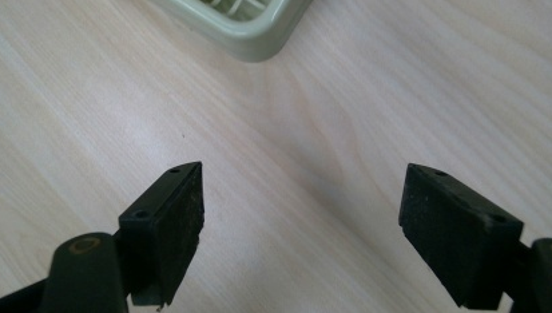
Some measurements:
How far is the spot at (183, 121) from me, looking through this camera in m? 0.167 m
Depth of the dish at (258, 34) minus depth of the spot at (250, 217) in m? -0.036 m
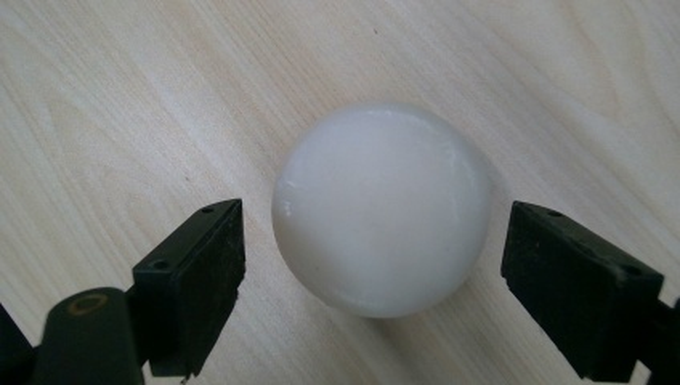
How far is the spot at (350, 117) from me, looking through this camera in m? 0.099 m
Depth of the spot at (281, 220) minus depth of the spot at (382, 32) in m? -0.032 m
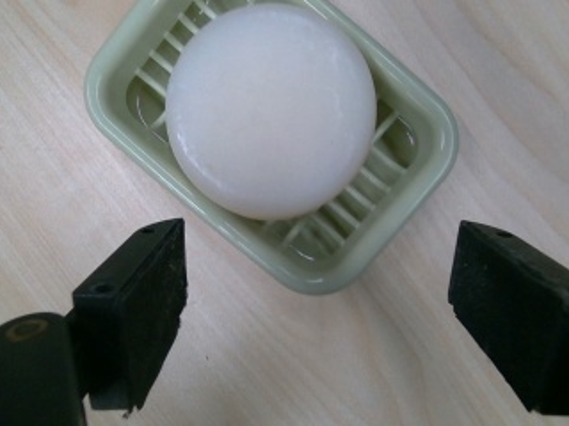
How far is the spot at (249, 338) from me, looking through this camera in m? 0.174 m
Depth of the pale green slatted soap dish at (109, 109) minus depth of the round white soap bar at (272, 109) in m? 0.026 m
